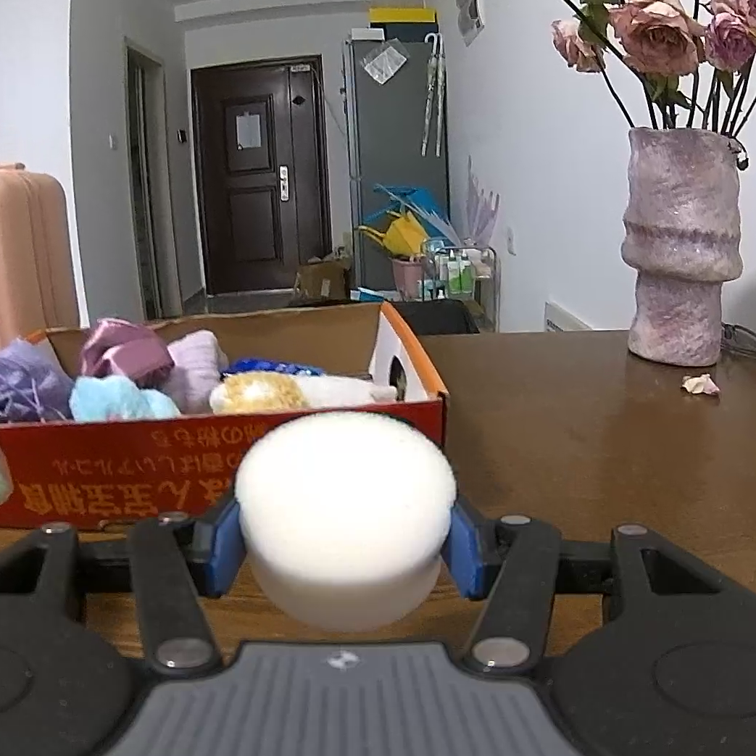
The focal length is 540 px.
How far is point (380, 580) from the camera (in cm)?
10.9
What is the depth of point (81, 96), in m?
2.41
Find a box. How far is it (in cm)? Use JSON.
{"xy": [96, 477], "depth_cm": 26.1}
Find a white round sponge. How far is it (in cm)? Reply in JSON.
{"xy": [345, 500], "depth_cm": 11.8}
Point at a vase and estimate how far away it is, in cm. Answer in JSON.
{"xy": [683, 225], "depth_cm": 42.5}
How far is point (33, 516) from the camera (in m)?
0.27
